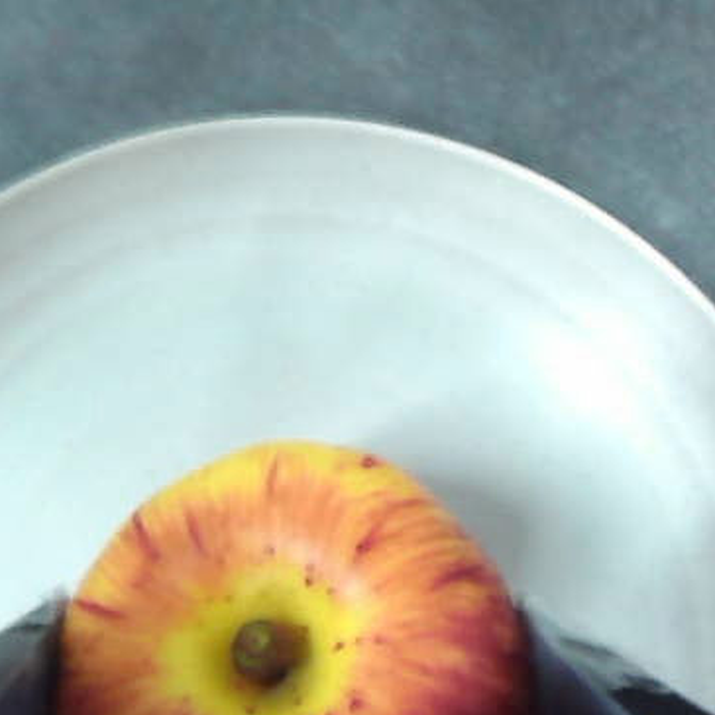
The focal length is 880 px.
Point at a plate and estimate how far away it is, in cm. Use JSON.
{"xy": [187, 295], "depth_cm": 18.5}
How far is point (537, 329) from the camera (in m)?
0.170
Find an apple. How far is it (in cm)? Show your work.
Pixel: (297, 670)
Edge pixels: (59, 682), (527, 682)
Apparent size = 527 - 59 = 468 px
True size: about 5.9 cm
Distance = focal length * true size / apparent size = 880 * 5.9 / 468 = 11.1 cm
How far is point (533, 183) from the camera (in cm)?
16.0
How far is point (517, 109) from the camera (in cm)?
19.3
